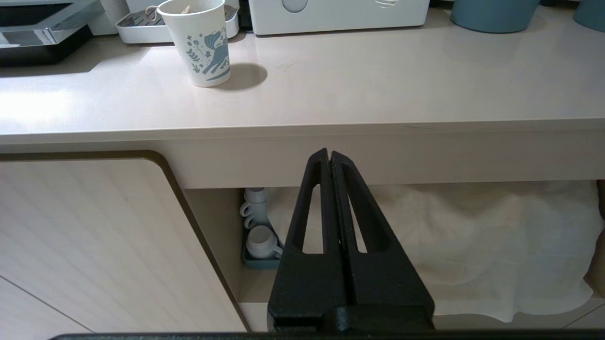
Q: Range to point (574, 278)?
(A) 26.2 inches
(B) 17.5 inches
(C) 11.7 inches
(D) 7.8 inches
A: (A) 26.2 inches
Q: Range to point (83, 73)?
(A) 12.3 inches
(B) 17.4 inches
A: (B) 17.4 inches
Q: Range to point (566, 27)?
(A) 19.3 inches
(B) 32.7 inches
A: (A) 19.3 inches
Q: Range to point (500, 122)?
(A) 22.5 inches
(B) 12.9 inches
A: (B) 12.9 inches
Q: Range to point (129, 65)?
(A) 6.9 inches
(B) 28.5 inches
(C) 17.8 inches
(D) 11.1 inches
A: (C) 17.8 inches
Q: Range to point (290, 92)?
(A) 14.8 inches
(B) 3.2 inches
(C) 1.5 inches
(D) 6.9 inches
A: (A) 14.8 inches
